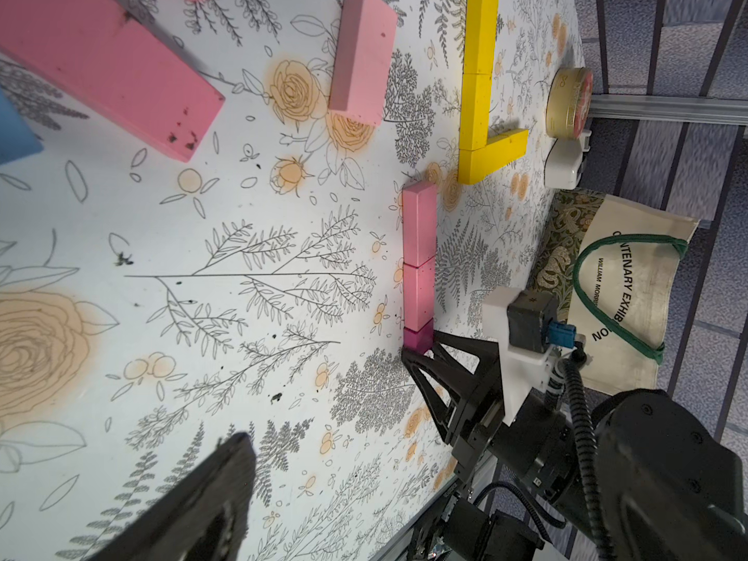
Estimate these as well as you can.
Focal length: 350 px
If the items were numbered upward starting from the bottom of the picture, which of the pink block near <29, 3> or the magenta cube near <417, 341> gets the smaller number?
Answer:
the magenta cube
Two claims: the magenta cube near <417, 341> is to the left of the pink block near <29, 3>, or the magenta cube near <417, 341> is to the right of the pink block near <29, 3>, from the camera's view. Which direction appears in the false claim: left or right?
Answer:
left
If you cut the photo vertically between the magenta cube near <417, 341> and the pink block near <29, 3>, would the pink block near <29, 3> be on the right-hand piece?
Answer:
no
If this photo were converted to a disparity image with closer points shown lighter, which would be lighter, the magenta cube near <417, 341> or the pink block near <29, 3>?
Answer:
the pink block
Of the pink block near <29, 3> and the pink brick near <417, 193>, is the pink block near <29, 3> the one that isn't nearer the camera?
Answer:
no
